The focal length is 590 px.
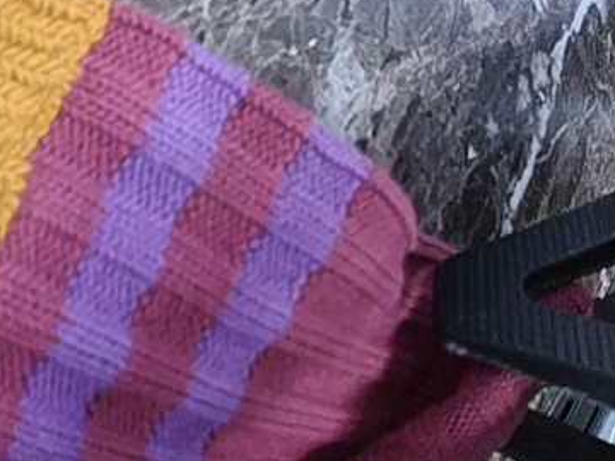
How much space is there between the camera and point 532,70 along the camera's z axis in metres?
0.15

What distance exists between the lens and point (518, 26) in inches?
5.76

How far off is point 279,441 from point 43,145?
0.06 meters

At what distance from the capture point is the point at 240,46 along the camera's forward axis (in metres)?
0.09

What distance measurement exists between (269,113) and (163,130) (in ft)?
0.04

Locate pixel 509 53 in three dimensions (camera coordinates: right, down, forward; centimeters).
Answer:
(5.3, -4.6, 14.3)

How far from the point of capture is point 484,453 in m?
0.10

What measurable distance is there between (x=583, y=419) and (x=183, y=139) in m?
0.20

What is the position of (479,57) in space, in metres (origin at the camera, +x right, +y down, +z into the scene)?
(0.042, -0.042, 0.134)

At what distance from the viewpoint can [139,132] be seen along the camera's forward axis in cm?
6.1

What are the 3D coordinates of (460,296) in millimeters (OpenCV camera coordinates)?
(25, 11, 95)

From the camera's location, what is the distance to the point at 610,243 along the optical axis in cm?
9.2

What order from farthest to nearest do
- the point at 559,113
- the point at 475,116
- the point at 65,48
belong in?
the point at 559,113 → the point at 475,116 → the point at 65,48

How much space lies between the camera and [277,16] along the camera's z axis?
0.307 feet

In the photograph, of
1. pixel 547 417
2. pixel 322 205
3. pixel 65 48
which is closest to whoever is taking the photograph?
pixel 65 48

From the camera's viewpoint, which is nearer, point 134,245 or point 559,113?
point 134,245

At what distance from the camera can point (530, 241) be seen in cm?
9.7

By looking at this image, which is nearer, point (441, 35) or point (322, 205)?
point (322, 205)

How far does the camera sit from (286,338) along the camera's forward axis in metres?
0.08

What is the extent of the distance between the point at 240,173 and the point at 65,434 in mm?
37

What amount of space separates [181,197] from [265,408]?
34 mm

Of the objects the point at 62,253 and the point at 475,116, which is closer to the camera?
the point at 62,253

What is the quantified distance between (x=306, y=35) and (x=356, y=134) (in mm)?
21
